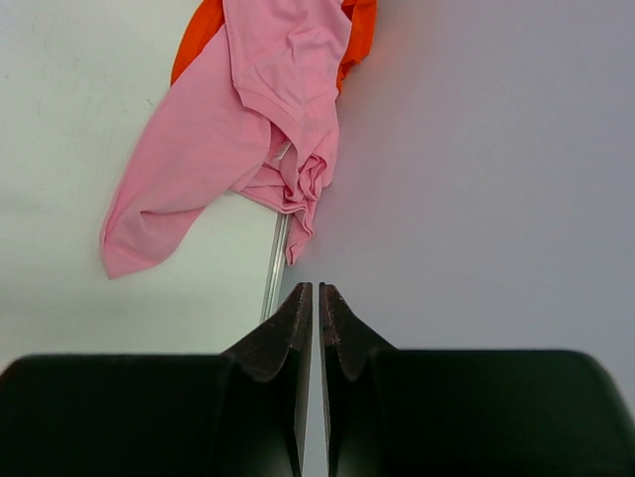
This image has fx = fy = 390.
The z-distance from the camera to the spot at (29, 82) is 12.0 inches.
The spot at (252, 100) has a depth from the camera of 16.0 inches.
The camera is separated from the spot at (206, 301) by 16.5 inches.
